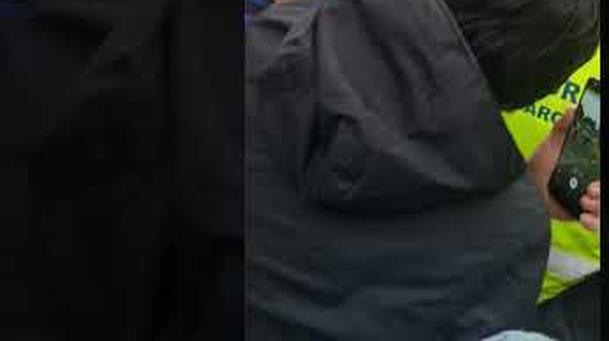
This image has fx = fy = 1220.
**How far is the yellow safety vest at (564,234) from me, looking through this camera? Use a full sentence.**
In camera coordinates, the yellow safety vest at (564,234) has a depth of 6.7 ft.

